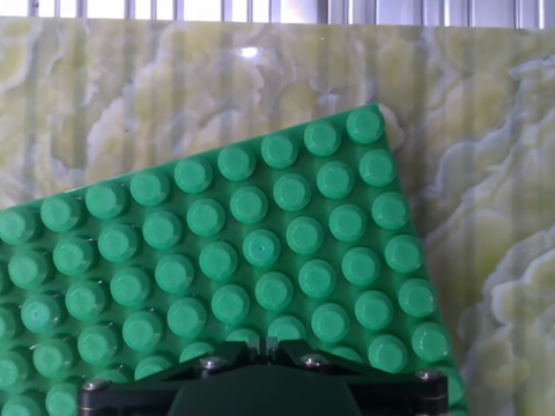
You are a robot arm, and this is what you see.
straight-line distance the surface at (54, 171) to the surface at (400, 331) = 29.5 centimeters
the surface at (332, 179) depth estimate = 36.2 centimeters
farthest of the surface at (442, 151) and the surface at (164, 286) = The surface at (442, 151)
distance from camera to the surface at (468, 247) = 42.6 centimeters
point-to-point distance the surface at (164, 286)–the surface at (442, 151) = 24.4 centimeters
